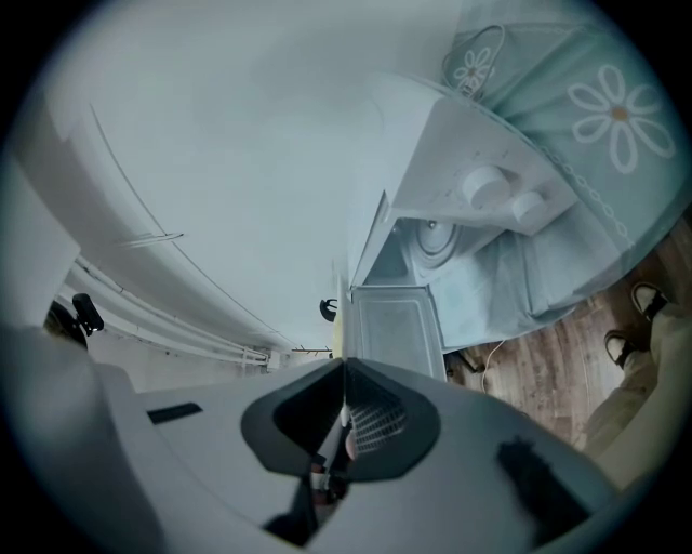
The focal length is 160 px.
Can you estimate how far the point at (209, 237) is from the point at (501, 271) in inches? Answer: 50.6 in
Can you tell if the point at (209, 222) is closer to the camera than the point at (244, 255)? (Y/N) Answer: Y
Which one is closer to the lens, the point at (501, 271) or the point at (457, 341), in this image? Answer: The point at (501, 271)
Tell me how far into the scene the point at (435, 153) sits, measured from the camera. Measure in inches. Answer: 3.5 in
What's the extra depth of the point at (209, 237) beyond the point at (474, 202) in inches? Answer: 27.0 in
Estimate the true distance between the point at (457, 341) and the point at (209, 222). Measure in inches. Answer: 47.1 in
